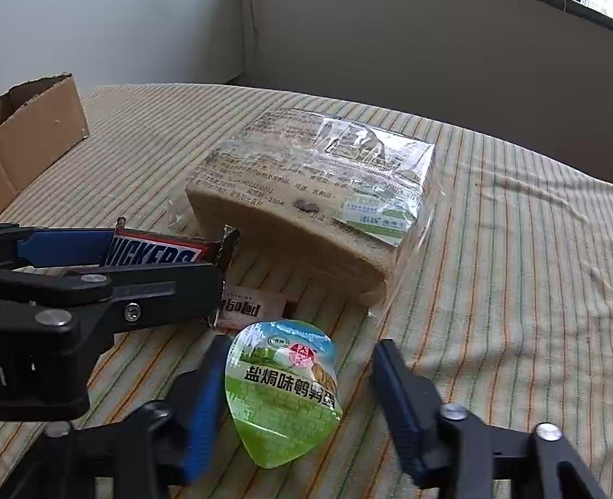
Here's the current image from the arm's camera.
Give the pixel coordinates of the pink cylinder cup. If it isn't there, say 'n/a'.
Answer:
n/a
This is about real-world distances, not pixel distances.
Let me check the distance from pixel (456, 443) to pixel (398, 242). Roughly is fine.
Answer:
3 inches
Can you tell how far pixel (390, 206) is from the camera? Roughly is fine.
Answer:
5 inches
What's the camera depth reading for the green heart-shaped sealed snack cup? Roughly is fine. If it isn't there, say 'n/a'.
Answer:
4 inches
